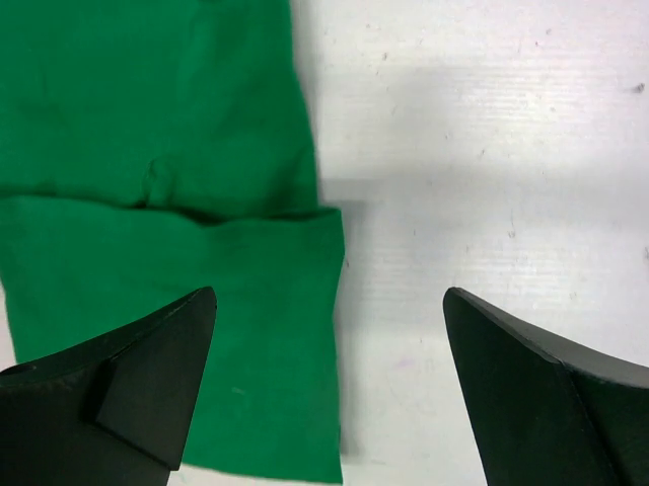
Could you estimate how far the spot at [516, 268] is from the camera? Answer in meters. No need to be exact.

~0.21 meters

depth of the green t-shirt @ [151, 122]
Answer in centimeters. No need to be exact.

~22 centimeters

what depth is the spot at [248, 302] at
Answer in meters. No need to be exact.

~0.25 meters

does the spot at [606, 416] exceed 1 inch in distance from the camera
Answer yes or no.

yes

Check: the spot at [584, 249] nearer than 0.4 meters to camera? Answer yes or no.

yes

